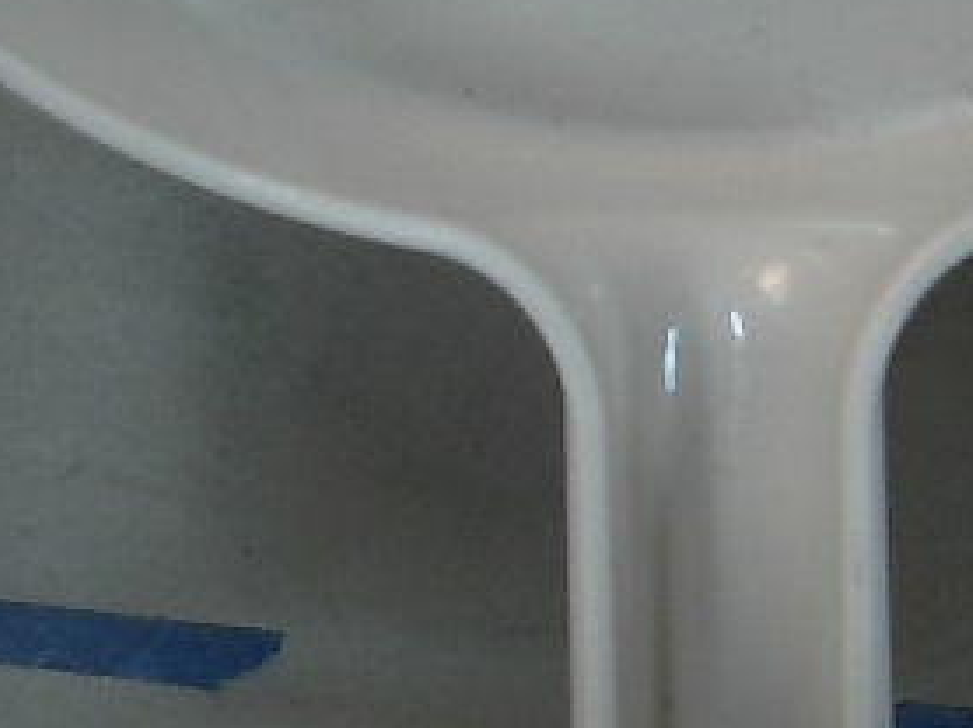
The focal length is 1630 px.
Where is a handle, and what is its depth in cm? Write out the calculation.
Location: (726, 365)
Edge pixels: (575, 718), (886, 713)
Span in the image = √((886 − 575)² + (718 − 713)²) = 311 px
Actual span ≈ 2.9 cm
Distance = focal length × actual span / span in the image = 1630 × 2.9 / 311 = 15.2 cm
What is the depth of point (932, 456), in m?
0.23
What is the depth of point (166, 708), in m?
0.24
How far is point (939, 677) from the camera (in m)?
0.23
